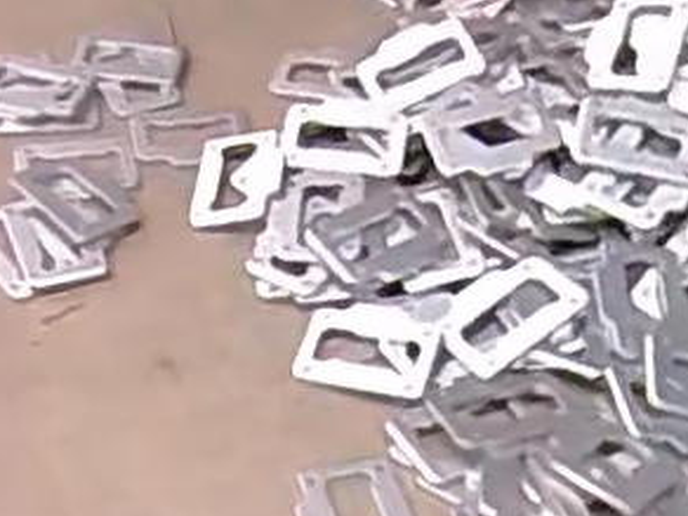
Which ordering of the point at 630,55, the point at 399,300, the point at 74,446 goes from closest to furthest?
the point at 74,446
the point at 399,300
the point at 630,55

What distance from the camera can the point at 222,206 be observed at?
0.580m

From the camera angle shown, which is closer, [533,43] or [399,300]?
[399,300]

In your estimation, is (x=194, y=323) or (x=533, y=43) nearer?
(x=194, y=323)

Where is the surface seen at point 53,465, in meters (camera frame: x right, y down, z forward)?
(-0.102, 0.073, 0.481)

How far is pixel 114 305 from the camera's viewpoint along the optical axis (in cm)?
53.9

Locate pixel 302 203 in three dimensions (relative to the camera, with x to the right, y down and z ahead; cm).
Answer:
(-1.7, -2.2, 57.5)

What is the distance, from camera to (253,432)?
49.9cm

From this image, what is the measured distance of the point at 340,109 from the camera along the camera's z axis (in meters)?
0.609

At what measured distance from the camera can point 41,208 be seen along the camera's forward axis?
570 millimetres

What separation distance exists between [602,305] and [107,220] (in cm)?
19.8

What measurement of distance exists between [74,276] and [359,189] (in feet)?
0.410

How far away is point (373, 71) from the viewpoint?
62.8 cm

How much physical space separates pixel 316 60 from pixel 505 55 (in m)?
0.091

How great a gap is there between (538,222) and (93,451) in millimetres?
201

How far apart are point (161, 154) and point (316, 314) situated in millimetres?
121

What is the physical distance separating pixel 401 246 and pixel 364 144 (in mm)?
62

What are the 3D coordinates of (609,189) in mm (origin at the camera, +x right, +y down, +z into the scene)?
(104, -27, 564)

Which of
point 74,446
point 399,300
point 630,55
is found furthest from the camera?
point 630,55

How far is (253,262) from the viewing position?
1.816ft

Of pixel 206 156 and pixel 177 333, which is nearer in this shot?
pixel 177 333

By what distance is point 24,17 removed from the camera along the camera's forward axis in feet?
2.191

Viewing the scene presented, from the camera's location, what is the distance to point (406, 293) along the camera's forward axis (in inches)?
21.41
